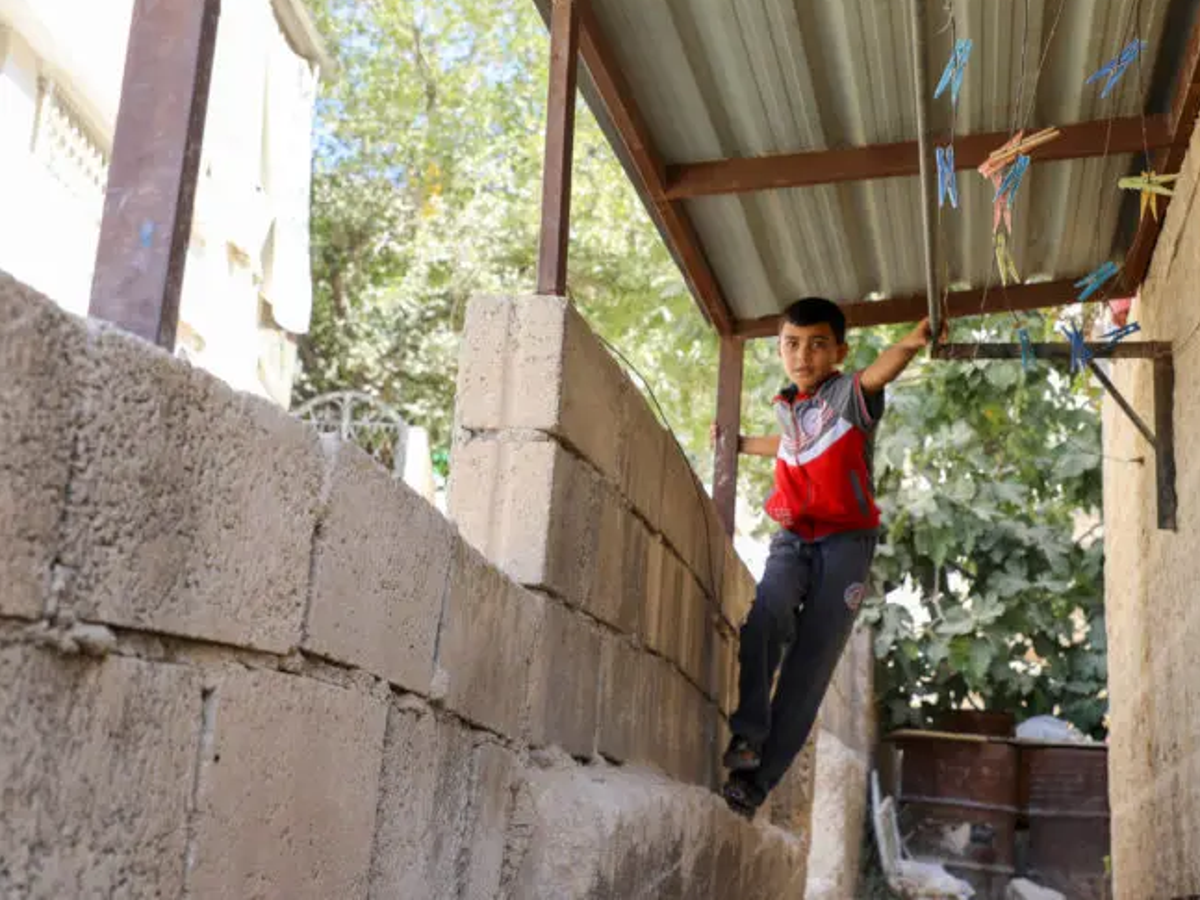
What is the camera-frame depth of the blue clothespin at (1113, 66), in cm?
341.4
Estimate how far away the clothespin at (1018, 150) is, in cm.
363.1
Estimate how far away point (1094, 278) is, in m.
4.32
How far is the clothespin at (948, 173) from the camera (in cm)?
371.7
